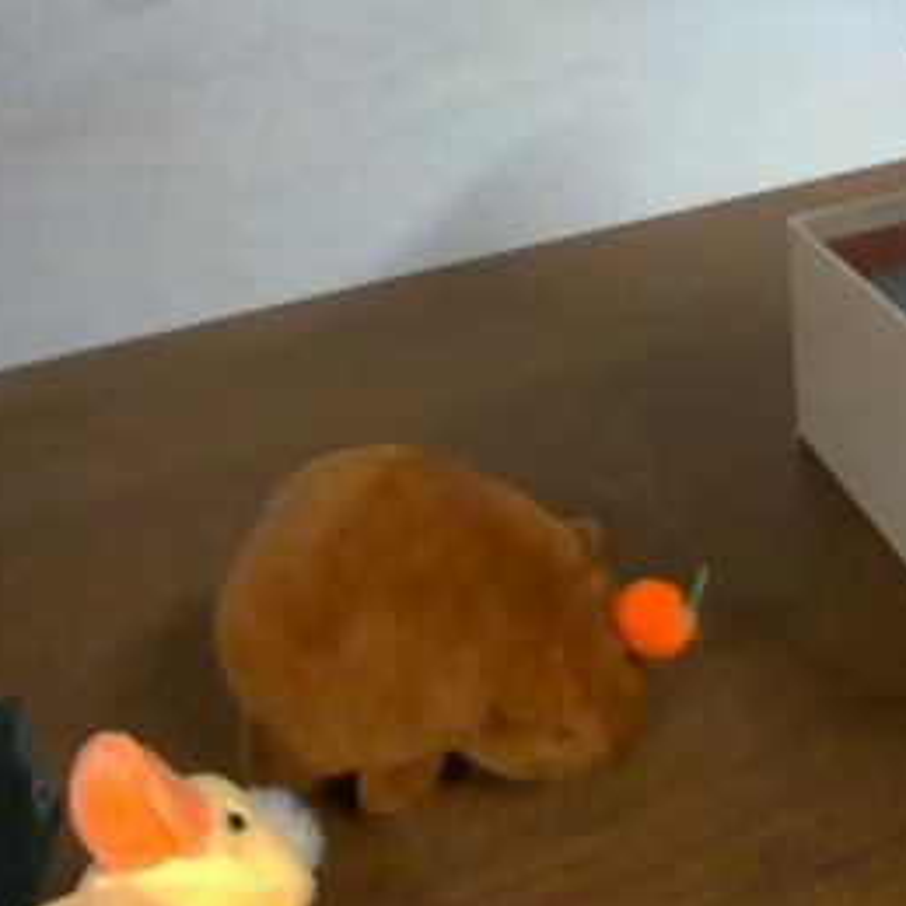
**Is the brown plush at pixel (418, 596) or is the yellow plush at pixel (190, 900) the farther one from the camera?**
The brown plush.

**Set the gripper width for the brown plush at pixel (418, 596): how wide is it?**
104 mm.

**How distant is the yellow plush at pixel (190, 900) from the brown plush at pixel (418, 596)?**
82 mm.

